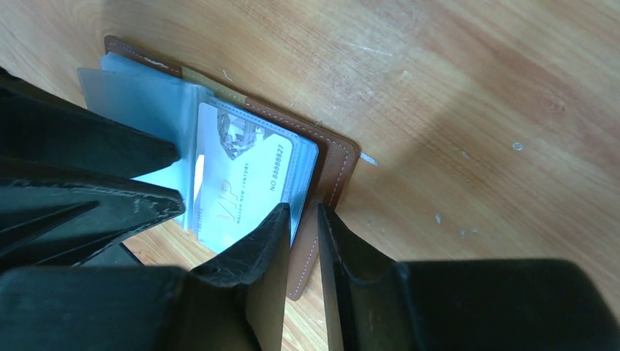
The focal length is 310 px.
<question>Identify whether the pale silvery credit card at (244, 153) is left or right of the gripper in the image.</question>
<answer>Hmm, left.</answer>
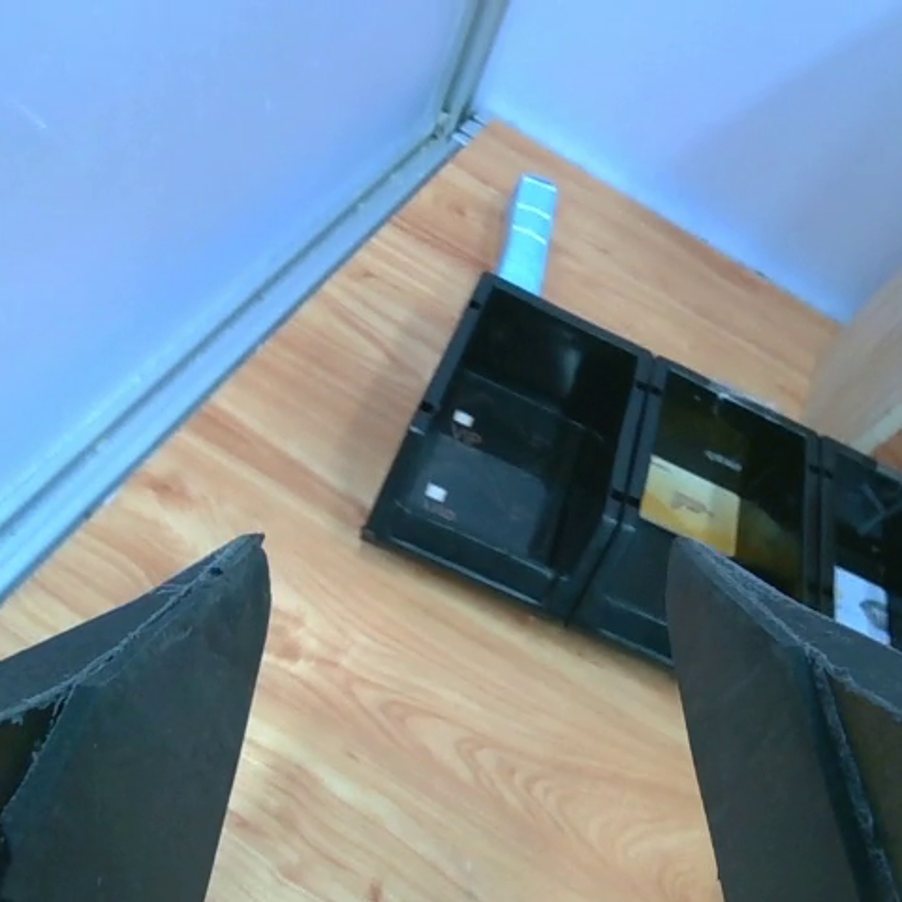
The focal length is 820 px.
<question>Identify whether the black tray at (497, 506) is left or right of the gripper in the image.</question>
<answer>Hmm, right.</answer>
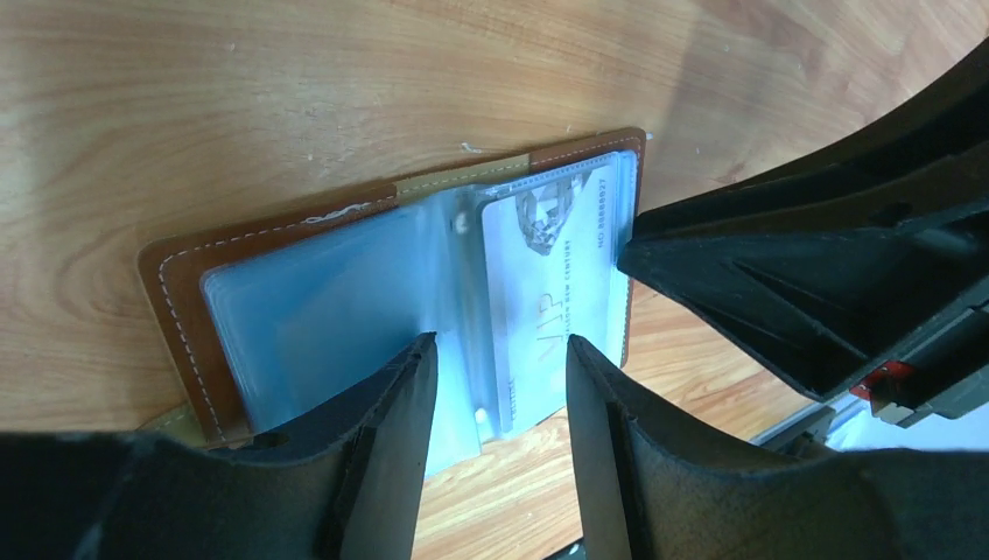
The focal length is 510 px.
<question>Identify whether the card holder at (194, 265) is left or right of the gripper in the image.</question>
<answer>Hmm, left.</answer>
